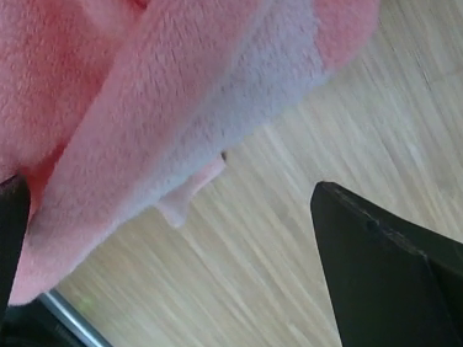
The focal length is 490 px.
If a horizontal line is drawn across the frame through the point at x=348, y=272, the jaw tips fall above it.
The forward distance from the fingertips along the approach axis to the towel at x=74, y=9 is 2.3 centimetres.
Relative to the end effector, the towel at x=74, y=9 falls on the left.
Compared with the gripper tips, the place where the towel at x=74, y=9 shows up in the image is higher.
